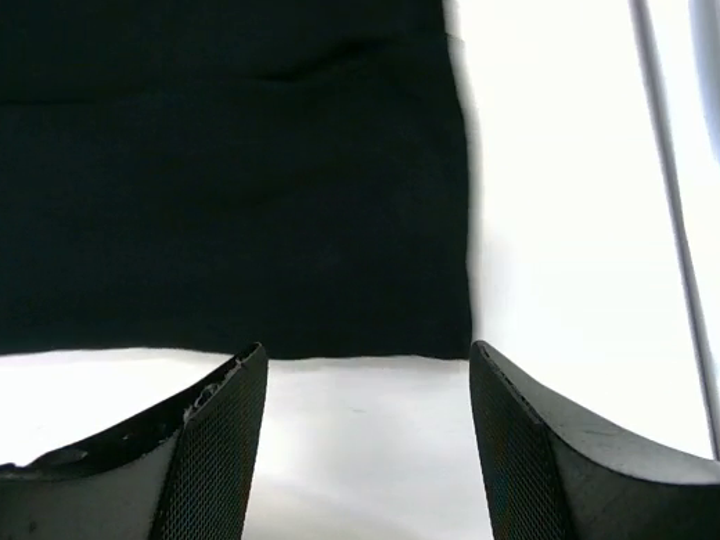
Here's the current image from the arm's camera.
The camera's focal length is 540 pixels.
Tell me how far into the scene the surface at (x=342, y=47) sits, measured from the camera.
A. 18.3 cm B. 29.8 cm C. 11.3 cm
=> A. 18.3 cm
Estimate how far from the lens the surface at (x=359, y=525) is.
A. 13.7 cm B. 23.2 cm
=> B. 23.2 cm
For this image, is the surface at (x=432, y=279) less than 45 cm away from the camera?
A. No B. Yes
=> B. Yes
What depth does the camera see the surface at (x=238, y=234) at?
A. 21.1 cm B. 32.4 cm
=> A. 21.1 cm
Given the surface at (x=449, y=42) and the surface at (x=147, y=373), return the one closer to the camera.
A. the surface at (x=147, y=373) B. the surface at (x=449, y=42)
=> B. the surface at (x=449, y=42)
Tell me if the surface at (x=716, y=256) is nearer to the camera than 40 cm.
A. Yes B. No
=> A. Yes
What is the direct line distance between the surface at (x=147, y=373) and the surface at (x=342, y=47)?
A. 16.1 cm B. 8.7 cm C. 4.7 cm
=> A. 16.1 cm
